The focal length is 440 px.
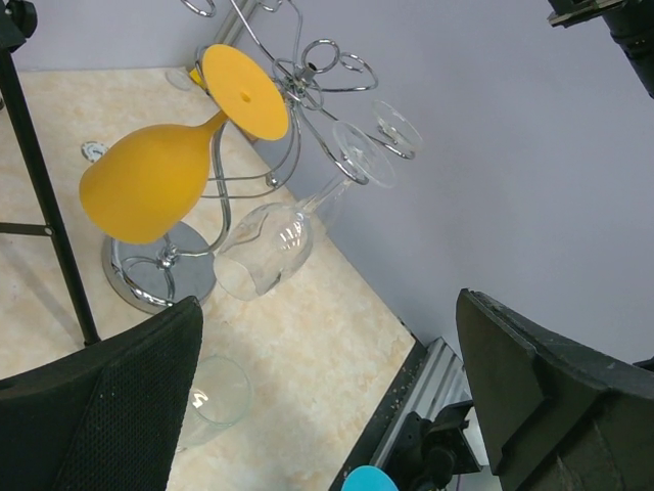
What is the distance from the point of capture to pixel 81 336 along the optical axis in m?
0.475

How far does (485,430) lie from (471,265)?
731 millimetres

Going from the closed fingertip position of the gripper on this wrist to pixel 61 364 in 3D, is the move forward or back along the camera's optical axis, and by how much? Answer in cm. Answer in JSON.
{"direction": "back", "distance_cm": 6.0}

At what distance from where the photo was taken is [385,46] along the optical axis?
0.757 metres

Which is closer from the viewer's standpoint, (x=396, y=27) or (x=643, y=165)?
(x=643, y=165)

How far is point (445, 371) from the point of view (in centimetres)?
84.2

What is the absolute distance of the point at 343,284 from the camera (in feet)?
2.644

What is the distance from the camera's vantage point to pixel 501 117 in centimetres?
70.8

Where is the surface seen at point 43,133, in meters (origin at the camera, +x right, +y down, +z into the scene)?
(-0.377, -0.149, 0.589)

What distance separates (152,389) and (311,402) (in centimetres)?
54.1

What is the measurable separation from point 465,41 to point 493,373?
70.3cm

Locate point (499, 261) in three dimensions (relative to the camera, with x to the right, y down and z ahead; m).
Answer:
(0.310, 0.029, 0.789)

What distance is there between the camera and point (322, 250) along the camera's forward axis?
0.822 metres

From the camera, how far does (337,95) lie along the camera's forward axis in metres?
0.828

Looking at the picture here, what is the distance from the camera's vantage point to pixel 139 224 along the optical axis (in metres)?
0.357

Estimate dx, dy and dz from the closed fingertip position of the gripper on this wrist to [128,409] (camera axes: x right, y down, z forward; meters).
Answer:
(-0.045, 0.015, -0.056)

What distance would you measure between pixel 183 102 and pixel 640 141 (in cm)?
75.1

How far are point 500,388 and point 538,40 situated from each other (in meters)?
0.691

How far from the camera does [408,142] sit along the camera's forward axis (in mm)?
431

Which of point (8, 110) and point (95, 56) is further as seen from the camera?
point (95, 56)

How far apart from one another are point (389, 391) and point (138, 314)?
1.362ft

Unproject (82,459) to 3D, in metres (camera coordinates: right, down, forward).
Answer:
(-0.042, 0.037, 0.076)

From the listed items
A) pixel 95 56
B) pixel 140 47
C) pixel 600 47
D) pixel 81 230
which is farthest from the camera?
pixel 140 47

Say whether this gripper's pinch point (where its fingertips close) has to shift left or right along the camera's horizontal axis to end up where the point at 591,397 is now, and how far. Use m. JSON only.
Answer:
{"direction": "right", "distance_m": 0.041}

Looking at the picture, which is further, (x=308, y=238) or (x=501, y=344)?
(x=308, y=238)

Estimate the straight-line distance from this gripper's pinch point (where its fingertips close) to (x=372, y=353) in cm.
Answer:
62.7

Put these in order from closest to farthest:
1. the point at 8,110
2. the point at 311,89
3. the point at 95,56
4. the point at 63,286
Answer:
1. the point at 8,110
2. the point at 311,89
3. the point at 63,286
4. the point at 95,56
